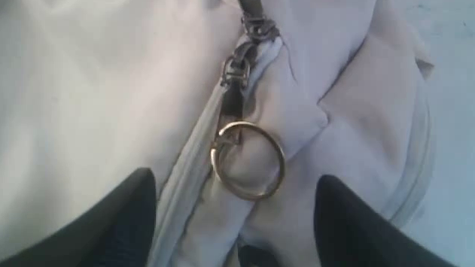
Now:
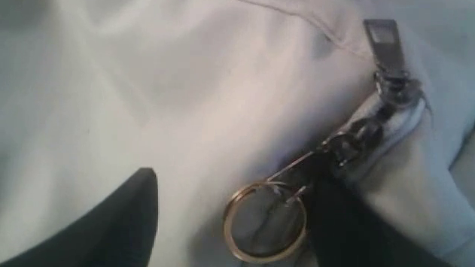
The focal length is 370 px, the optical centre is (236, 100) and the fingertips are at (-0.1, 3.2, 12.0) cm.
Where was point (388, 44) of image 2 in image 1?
out of view
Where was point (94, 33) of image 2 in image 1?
[49, 13]
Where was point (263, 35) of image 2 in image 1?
[175, 0]
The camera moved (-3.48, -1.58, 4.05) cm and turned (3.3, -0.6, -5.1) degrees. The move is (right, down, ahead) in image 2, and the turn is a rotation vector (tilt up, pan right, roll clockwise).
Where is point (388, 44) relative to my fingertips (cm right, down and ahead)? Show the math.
In image 1: out of view, so can't triangulate
Depth by eye ≈ 11.8 cm
Right of the camera = (x - centre x) × depth / focal length = (388 - 236) × 11.8 / 370 = 4.8 cm
Down from the camera = (y - centre y) × depth / focal length = (44 - 100) × 11.8 / 370 = -1.8 cm
From the fingertips = (right, down, depth) - fingertips = (4.8, -1.8, 11.8) - (-0.1, 3.2, 12.0) = (4.9, -5.0, -0.2) cm
Between the fingers? no
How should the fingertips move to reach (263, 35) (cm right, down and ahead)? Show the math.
In image 1: (175, 0)
Lens distortion: small
With the camera's turn undone = (175, 0) rotated by (-3.3, 0.6, 5.1) degrees = (188, 18)
Parallax in x = 188 - 263 = -75 px
Pixels from centre = 188 - 236 = -48 px
Depth = (focal length × move right - pixels from centre × move ahead) / parallax = (370 × (-3.48) - (-48) × 4.05) / (-75) = (-1287.6 - (-194.4)) / (-75) = -1093.2 / (-75) = 14.6 cm
Right of the camera = (x - centre x) × depth / focal length = (263 - 236) × 14.6 / 370 = 1.1 cm
Down from the camera = (y - centre y) × depth / focal length = (35 - 100) × 14.6 / 370 = -2.6 cm
From the fingertips = (right, down, depth) - fingertips = (1.1, -2.6, 14.6) - (-0.1, 3.2, 12.0) = (1.2, -5.8, 2.6) cm
Between the fingers? no
